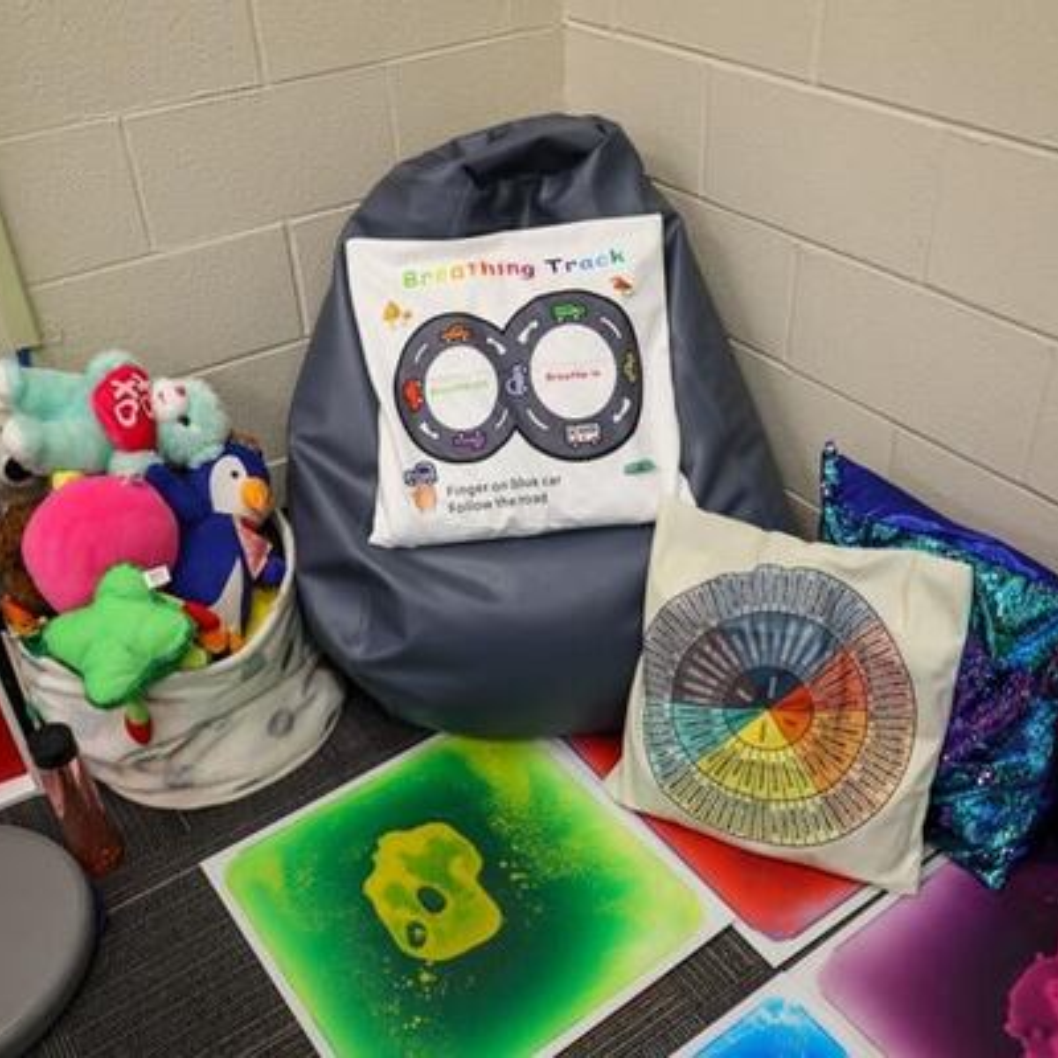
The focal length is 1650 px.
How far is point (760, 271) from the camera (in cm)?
226.7
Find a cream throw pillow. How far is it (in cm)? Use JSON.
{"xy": [792, 694], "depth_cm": 199.2}
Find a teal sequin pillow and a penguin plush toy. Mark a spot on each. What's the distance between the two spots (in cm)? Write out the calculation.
Teal sequin pillow: at (990, 667), depth ≈ 196.4 cm
Penguin plush toy: at (220, 532), depth ≈ 213.3 cm
Difference in the image plane ≈ 96.0 cm
Depth difference = 213.3 - 196.4 = 16.9 cm
Total distance = sqrt(difference in the image plane^2 + depth difference^2) = sqrt(96.0^2 + 16.9^2) = 97.5 cm
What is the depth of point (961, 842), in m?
2.023
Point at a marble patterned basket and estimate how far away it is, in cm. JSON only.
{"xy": [204, 715], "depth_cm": 209.3}
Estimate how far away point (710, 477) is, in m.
2.143
